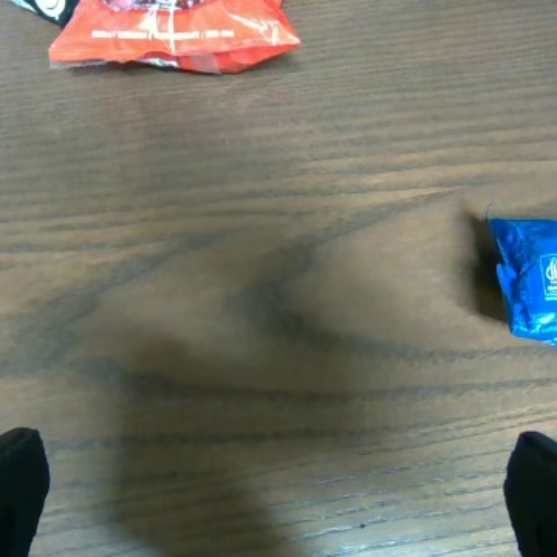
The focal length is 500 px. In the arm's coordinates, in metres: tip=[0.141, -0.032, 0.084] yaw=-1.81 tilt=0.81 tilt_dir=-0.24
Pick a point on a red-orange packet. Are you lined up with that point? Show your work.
Red-orange packet: at (198, 36)
Going straight down, the gripper lands at: (268, 461)
Offset right in the picture ≈ -0.033 m
Offset up in the picture ≈ 0.174 m
Picture right, in the arm's axes = (cos(yaw), sin(yaw)) = (cos(-1.81), sin(-1.81)) = (-0.237, -0.972)
Picture up, in the arm's axes = (-sin(yaw), cos(yaw)) = (0.972, -0.237)
Move = offset right × picture right + offset up × picture up = -0.033 × (-0.237, -0.972) + 0.174 × (0.972, -0.237) = (0.177, -0.009) m
New position = tip + move = (0.141, -0.032) + (0.177, -0.009) = (0.318, -0.041) m
Length of the move = √(0.177² + (-0.009)²) = 0.177 m
Lined up (within 0.02 m)? 0.177 ≥ 0.02, so no
